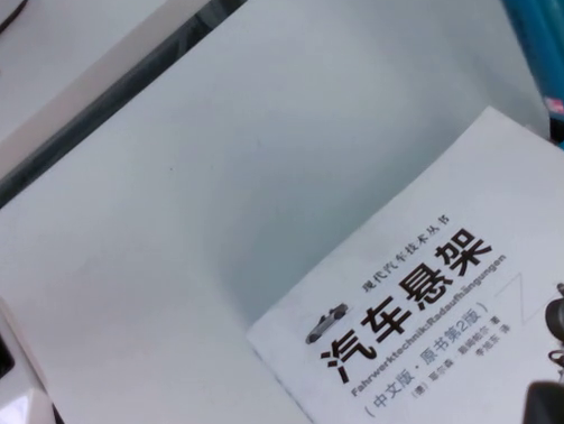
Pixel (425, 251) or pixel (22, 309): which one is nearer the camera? Comparing pixel (425, 251) with pixel (22, 309), the nearer to the camera is pixel (425, 251).
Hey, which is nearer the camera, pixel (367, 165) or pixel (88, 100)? Comparing pixel (367, 165) and pixel (88, 100), the smaller distance from the camera belongs to pixel (367, 165).
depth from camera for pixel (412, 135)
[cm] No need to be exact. The camera sees pixel (412, 135) at a depth of 52 cm.
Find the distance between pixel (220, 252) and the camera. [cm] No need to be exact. The distance from the camera to pixel (220, 252) is 52 cm.
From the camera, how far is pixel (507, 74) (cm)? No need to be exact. Pixel (507, 74) lies at roughly 53 cm from the camera.
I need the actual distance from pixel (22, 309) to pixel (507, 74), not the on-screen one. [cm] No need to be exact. The vector from pixel (22, 309) to pixel (507, 74) has a length of 43 cm.
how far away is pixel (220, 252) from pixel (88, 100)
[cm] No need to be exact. Taking depth into account, pixel (88, 100) and pixel (220, 252) are 28 cm apart.
